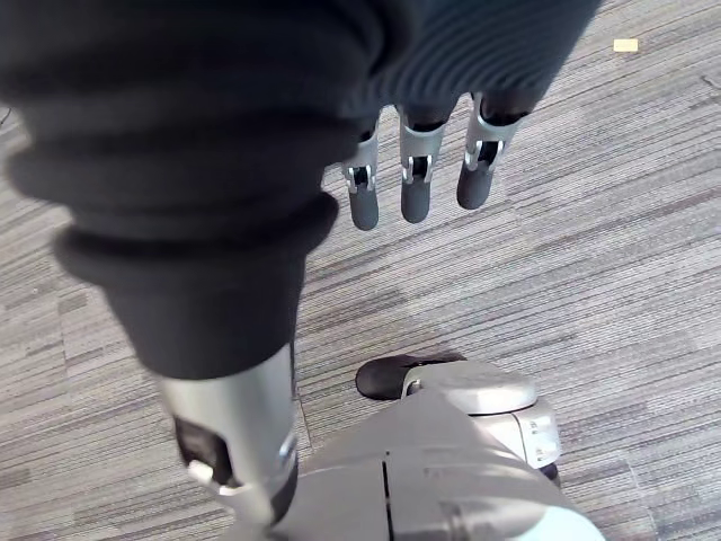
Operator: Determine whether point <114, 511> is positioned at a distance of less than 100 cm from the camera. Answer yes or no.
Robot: Yes.
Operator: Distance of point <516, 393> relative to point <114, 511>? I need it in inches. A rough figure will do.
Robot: 27 in
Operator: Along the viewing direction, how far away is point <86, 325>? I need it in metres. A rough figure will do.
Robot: Approximately 0.67 m.
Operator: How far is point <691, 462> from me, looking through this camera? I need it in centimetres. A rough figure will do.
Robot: It's roughly 46 cm from the lens.
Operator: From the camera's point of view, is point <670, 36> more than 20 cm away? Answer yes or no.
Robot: Yes.
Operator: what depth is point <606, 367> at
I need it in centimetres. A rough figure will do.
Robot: 49 cm.
